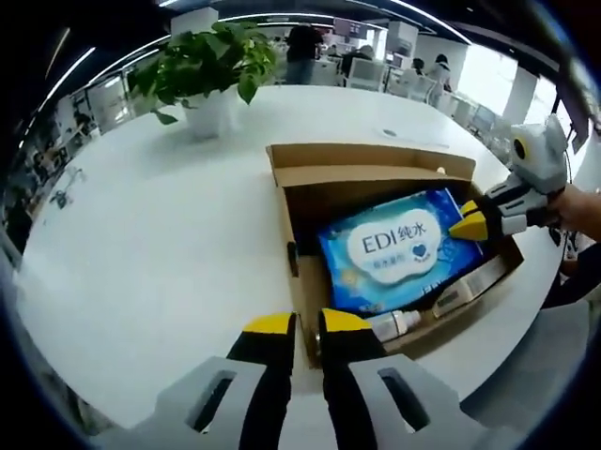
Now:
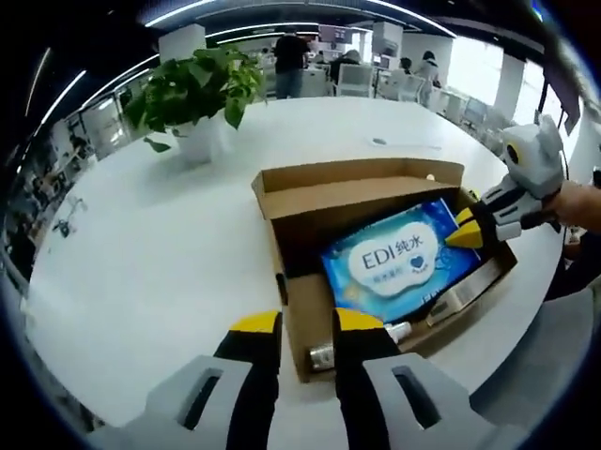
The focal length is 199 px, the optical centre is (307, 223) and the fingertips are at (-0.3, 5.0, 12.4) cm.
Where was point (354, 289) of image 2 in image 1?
[352, 274]
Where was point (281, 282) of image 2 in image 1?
[291, 252]
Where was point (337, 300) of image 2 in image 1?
[334, 283]
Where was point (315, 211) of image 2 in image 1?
[330, 183]
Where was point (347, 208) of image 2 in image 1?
[362, 185]
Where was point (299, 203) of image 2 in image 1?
[311, 176]
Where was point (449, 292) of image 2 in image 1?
[460, 280]
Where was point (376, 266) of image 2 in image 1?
[376, 251]
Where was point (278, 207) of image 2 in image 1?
[290, 177]
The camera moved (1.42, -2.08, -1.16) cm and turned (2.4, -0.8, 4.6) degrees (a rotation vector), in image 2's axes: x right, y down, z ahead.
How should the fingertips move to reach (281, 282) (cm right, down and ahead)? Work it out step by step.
In image 1: (291, 252)
Lens distortion: too large to triangulate
Estimated depth ≈ 16.0 cm
Right of the camera ≈ -2.2 cm
Down from the camera ≈ 4.9 cm
From the fingertips = (right, down, depth) - fingertips = (-2.2, 4.9, 16.0) - (-0.3, 5.0, 12.4) = (-1.9, -0.1, 3.6) cm
Is that point where the fingertips would close? no
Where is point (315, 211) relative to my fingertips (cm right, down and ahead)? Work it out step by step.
In image 1: (330, 183)
Lens distortion: small
Corrected for the turn = (330, 183) rotated by (-2.4, 0.8, -4.6) degrees = (330, 190)
Shift in y = 190 - 211 = -21 px
Pixels from centre = 190 - 223 = -33 px
Depth = (focal length × move down - pixels from centre × move ahead) / shift = (199 × (-2.08) - (-33) × (-1.16)) / (-21) = (-413.92 - 38.28) / (-21) = -452.2 / (-21) = 21.5 cm
Right of the camera = (x - centre x) × depth / focal length = (315 - 307) × 21.5 / 199 = 0.9 cm
Down from the camera = (y - centre y) × depth / focal length = (211 - 223) × 21.5 / 199 = -1.3 cm
From the fingertips = (right, down, depth) - fingertips = (0.9, -1.3, 21.5) - (-0.3, 5.0, 12.4) = (1.2, -6.3, 9.1) cm
Is that point where the fingertips would close? no
